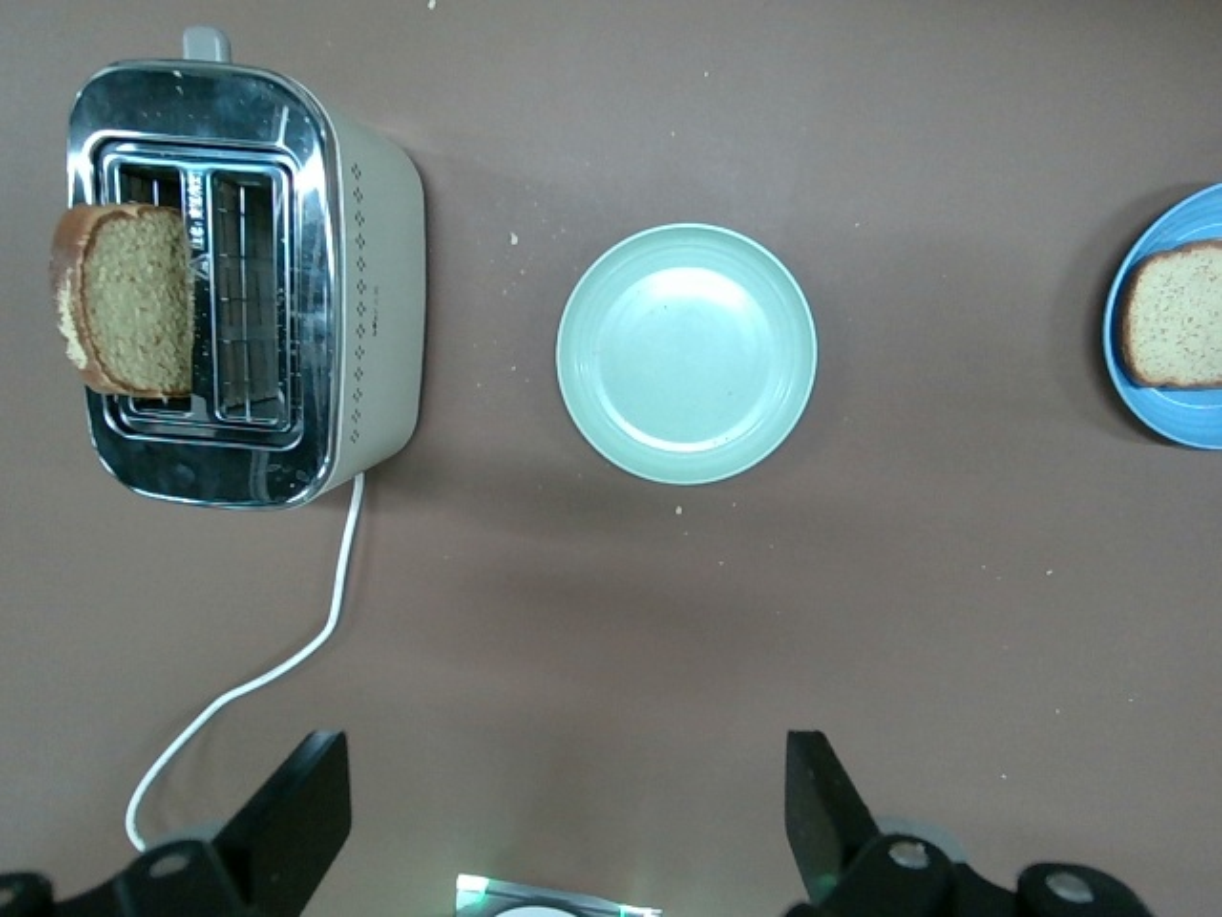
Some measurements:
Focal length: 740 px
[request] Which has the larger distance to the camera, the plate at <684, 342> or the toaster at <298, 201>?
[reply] The plate
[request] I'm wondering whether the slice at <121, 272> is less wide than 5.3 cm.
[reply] No
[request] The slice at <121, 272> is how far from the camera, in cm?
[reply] Roughly 39.3 cm
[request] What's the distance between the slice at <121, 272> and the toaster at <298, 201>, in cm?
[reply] Roughly 10.1 cm
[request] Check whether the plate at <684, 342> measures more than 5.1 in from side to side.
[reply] Yes
